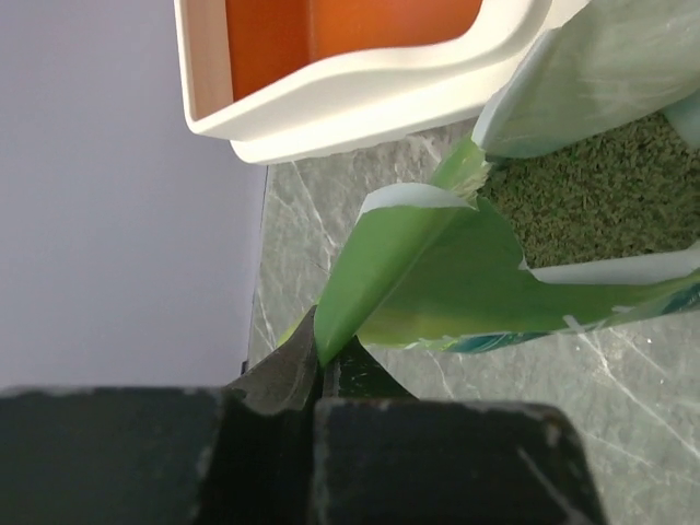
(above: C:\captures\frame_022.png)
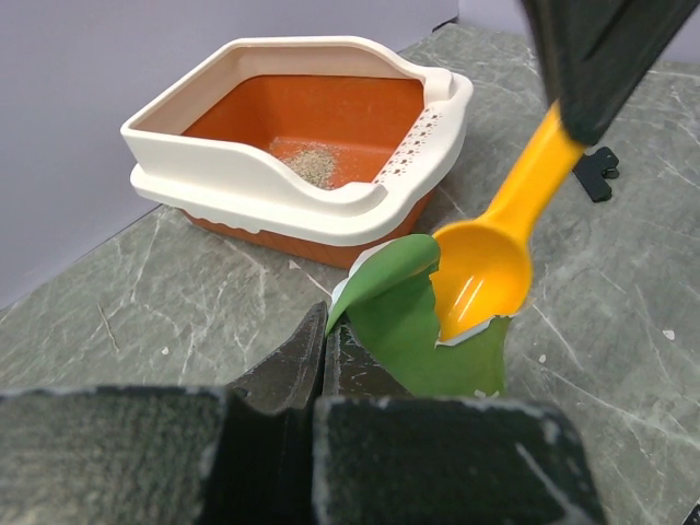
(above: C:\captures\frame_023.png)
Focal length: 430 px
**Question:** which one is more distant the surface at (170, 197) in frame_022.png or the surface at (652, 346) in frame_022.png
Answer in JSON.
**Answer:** {"estimate": "surface at (170, 197) in frame_022.png"}

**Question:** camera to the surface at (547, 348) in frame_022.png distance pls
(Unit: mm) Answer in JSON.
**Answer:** {"estimate_mm": 360}

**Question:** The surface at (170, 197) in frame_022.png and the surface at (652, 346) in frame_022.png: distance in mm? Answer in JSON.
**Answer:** {"estimate_mm": 550}

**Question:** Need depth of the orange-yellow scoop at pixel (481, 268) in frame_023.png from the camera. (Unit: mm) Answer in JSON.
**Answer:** {"estimate_mm": 223}

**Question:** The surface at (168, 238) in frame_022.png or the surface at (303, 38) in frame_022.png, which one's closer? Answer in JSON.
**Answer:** {"estimate": "surface at (303, 38) in frame_022.png"}

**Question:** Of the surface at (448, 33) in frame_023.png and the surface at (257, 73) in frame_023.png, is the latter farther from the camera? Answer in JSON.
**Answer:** {"estimate": false}

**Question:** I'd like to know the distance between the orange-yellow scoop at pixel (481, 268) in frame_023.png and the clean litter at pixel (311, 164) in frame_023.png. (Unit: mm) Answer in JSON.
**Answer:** {"estimate_mm": 462}

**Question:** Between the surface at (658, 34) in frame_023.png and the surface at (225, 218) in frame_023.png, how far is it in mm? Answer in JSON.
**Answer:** {"estimate_mm": 388}

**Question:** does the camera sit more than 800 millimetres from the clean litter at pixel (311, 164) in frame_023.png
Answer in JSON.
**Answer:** {"estimate": false}

